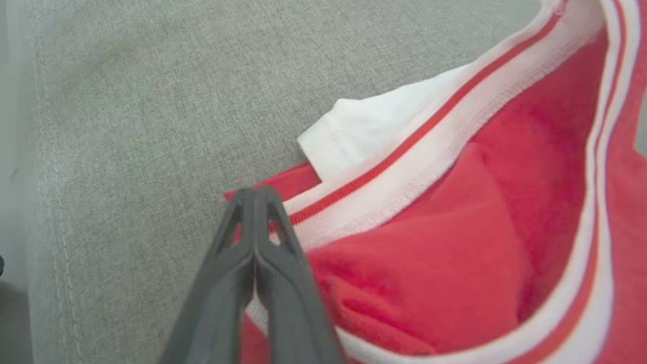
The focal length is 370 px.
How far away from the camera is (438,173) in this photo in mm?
138

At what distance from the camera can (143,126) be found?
0.17 metres

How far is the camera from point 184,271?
0.427ft

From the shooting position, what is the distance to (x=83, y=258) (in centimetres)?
13.1

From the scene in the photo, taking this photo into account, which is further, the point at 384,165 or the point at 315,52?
the point at 315,52

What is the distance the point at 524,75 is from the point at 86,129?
0.19 metres

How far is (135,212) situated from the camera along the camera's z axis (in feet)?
0.46

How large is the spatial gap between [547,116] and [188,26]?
0.598ft

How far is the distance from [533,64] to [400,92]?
0.05 metres

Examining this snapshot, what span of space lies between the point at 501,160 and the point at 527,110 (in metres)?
0.03

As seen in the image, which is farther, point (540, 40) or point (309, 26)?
point (309, 26)

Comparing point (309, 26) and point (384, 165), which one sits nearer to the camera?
point (384, 165)

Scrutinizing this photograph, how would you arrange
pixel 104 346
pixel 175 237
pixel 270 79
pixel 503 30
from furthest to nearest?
pixel 503 30
pixel 270 79
pixel 175 237
pixel 104 346

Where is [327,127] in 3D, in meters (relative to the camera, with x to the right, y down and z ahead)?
(0.001, -0.023, 0.157)

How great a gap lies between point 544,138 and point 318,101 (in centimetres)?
9.2

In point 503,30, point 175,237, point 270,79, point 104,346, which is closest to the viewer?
point 104,346

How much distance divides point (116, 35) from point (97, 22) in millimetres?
20

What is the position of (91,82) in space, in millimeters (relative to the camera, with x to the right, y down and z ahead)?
(-121, -53, 180)

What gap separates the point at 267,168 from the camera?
0.511ft

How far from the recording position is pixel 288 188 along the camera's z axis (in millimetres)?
147

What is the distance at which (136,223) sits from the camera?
13.9cm

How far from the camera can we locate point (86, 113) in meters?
0.17

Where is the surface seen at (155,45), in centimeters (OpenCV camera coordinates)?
(-9.3, -7.6, 19.6)
